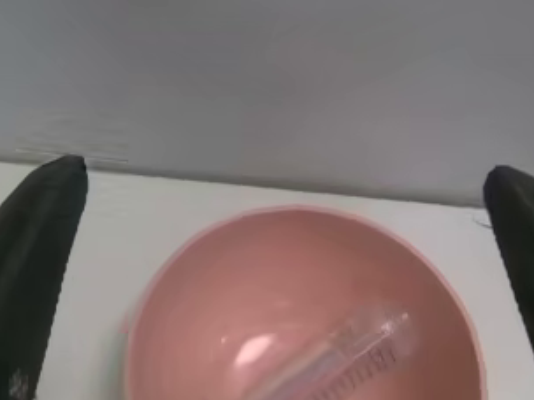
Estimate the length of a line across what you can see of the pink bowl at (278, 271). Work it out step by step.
Physical size ≈ 14.9 cm
Opposite edges: (127, 351), (480, 362)
Apparent size = √((480 - 127)² + (362 - 351)²) = 353 px
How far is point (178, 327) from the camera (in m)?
0.276
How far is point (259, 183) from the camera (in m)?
0.375
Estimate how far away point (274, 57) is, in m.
0.282
